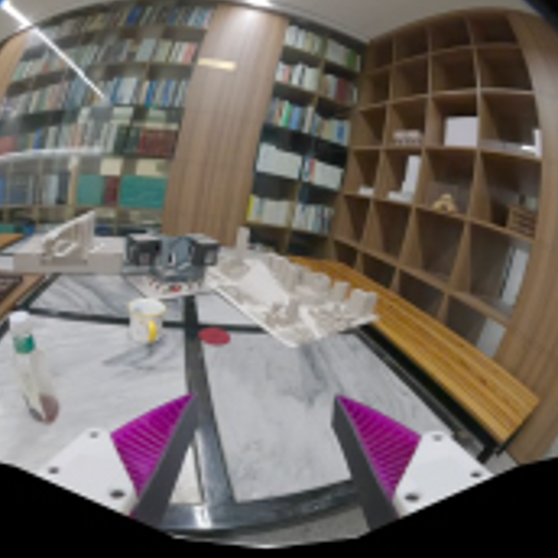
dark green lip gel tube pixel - Not in this picture.
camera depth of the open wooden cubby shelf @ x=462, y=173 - 73.3 inches.
